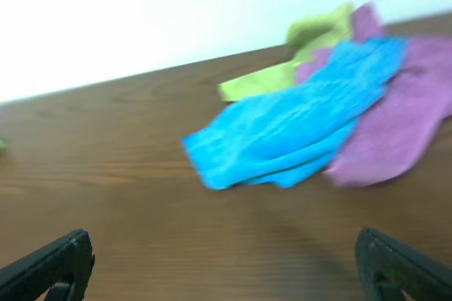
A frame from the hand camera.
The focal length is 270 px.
**Question:** gripper needs to avoid the blue cloth @ 277,134 — move left or right?
**Answer:** left

**Question:** In the camera image, which side of the hand is the green cloth @ 316,32 on: right or left?
**Answer:** right

**Question:** To put the green cloth @ 316,32 at the blue cloth @ 277,134, which way in the frame must it move? Answer with up or down.
**Answer:** down

**Question:** Camera-relative depth: does the blue cloth @ 277,134 move closer or farther to get to the green cloth @ 316,32?
**Answer:** farther

